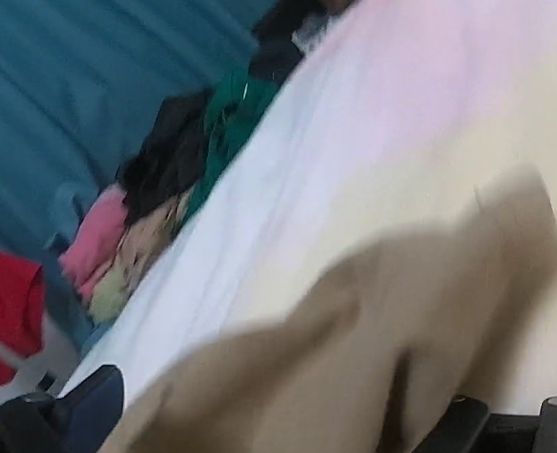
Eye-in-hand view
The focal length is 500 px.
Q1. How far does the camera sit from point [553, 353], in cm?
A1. Approx. 8.9 cm.

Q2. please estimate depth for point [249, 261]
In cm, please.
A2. Approx. 22.6 cm.

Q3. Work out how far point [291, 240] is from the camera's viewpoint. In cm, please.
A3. Approx. 20.9 cm.

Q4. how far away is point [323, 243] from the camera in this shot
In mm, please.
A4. Approx. 189 mm.

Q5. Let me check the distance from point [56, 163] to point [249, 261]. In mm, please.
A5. Approx. 1194 mm.

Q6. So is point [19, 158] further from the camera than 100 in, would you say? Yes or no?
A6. No.

